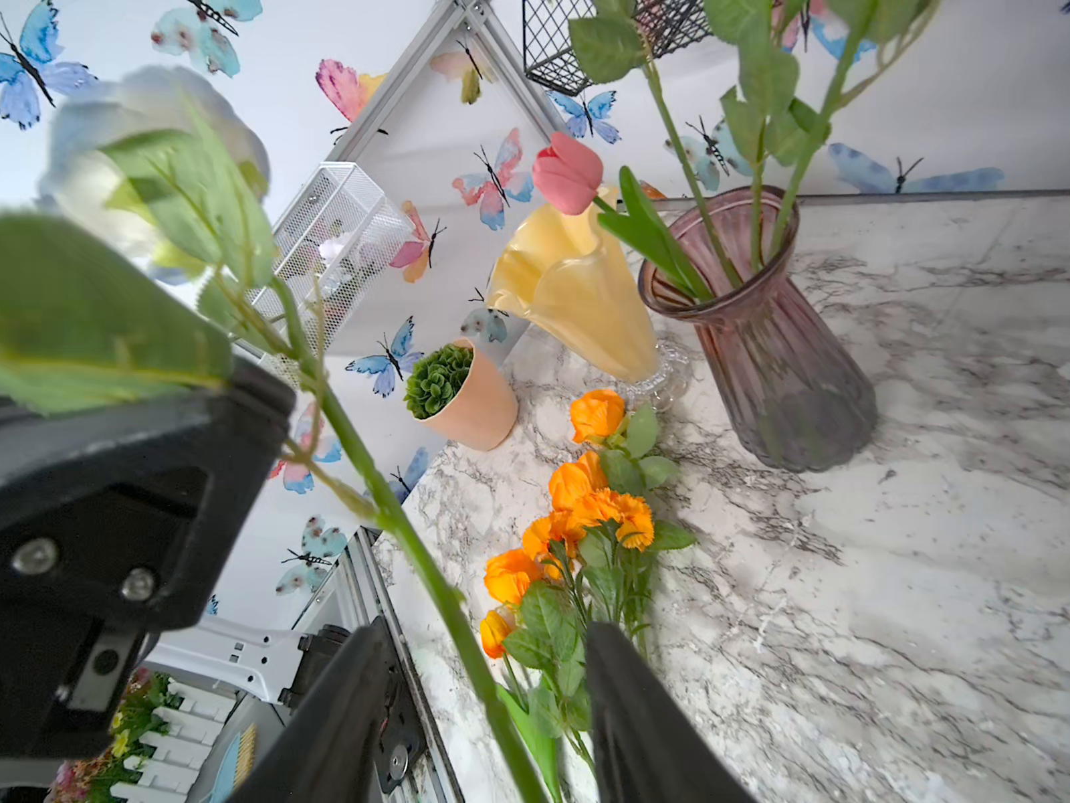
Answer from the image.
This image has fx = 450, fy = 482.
The marigold at (x=600, y=408) is approximately 6 centimeters in width.
For the green succulent versus the creamy yellow vase at (x=560, y=277), the deeper object is the green succulent.
From the lens, the marigold at (x=600, y=408) is about 52 centimeters away.
